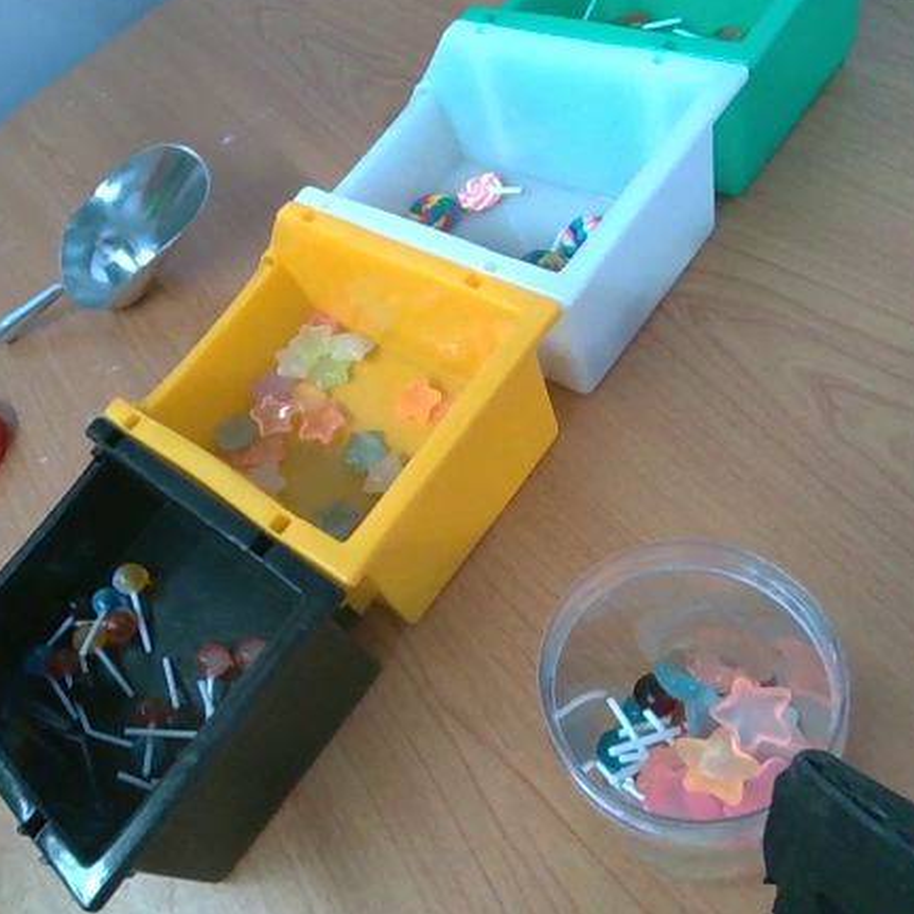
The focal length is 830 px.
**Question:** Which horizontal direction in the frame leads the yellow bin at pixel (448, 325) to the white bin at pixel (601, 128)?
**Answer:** right

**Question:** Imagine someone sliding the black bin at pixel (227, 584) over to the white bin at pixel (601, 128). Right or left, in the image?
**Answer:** right

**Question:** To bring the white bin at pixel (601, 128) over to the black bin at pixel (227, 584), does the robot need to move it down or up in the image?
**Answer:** down

